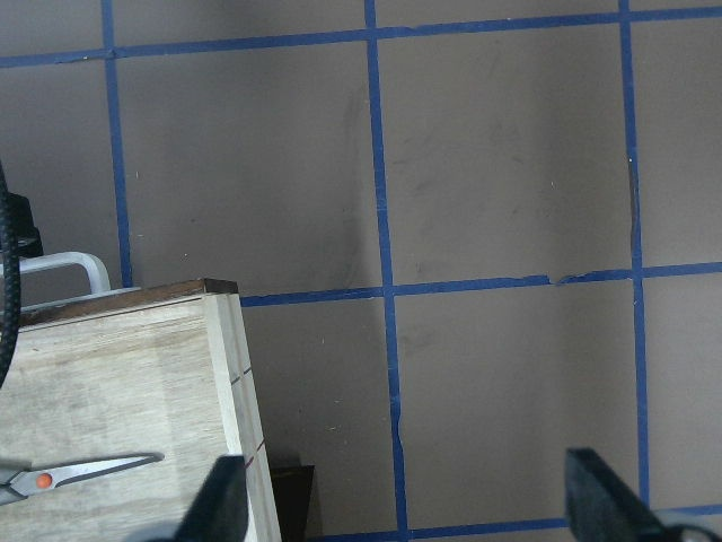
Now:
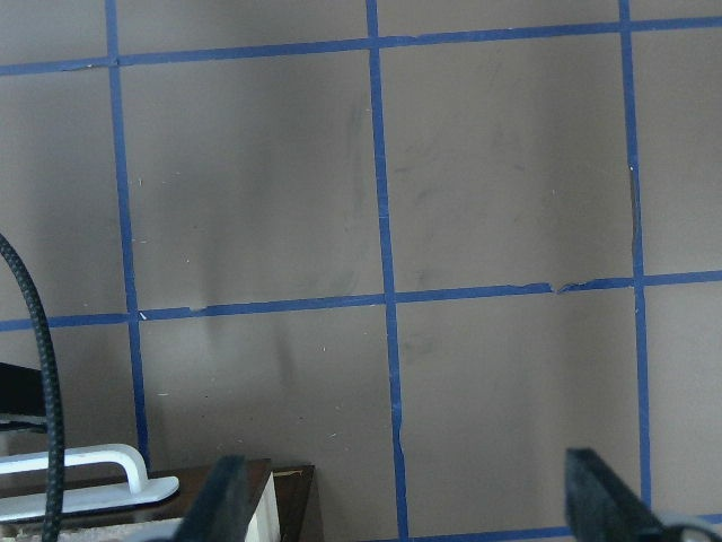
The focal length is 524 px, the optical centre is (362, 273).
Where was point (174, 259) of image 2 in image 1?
[171, 252]
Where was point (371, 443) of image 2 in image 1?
[370, 436]
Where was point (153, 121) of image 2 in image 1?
[150, 113]
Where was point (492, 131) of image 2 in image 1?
[490, 123]
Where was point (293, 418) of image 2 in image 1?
[292, 411]
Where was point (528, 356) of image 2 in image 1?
[527, 348]
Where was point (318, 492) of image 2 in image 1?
[317, 485]
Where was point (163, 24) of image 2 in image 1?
[158, 15]
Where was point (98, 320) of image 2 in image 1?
hidden
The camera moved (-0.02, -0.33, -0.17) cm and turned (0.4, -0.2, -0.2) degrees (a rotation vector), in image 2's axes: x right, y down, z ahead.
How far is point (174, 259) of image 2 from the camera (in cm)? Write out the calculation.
In image 1: (171, 252)
Lens distortion: small
Corrected for the turn = (171, 252) rotated by (-0.4, 0.2, 0.2) degrees = (173, 255)
Disparity in y = 255 − 259 = -4 px, too small to triangulate
Estimated depth ≈ 49.2 cm
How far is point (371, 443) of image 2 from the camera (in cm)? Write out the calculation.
In image 1: (370, 436)
Lens distortion: small
Corrected for the turn = (370, 436) rotated by (-0.4, 0.2, 0.2) degrees = (371, 440)
Disparity in y = 440 − 443 = -3 px, too small to triangulate
Estimated depth ≈ 50.1 cm
